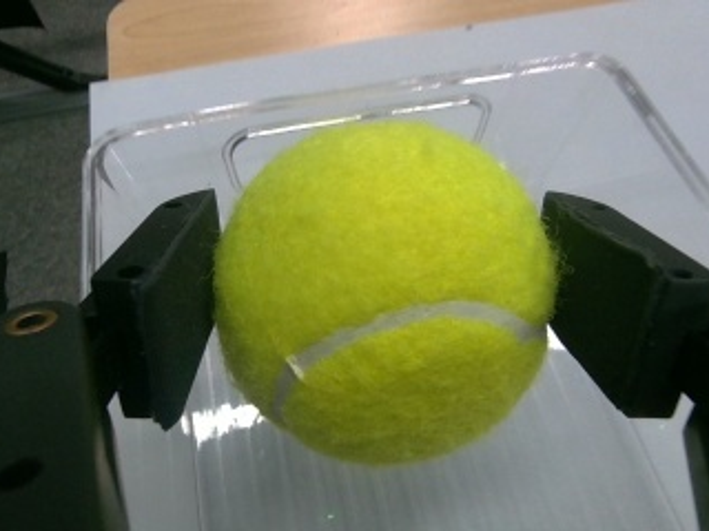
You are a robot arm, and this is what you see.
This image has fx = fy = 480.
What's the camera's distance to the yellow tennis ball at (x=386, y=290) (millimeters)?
Somewhere near 78 mm.

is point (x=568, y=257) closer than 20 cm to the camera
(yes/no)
Yes

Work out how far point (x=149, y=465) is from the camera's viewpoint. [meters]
Approximately 0.154 m.

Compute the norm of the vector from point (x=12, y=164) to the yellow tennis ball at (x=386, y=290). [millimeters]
About 1240 mm.

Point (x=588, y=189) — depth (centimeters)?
It's roughly 21.6 cm from the lens.

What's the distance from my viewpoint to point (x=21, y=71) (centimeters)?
103.6 cm or so.

